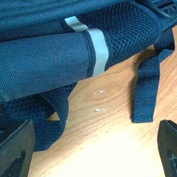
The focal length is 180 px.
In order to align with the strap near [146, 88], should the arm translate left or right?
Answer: Right.
